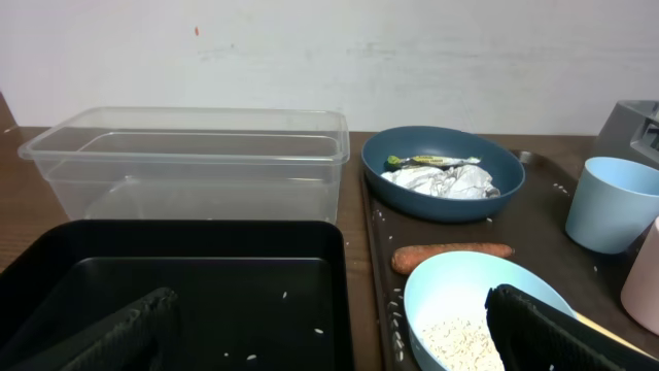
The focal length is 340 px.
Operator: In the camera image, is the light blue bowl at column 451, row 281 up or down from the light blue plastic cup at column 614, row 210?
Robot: down
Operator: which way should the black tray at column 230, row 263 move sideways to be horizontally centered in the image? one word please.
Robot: right
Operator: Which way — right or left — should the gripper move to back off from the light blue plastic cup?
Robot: left
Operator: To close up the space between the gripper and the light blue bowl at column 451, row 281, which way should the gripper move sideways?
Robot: right
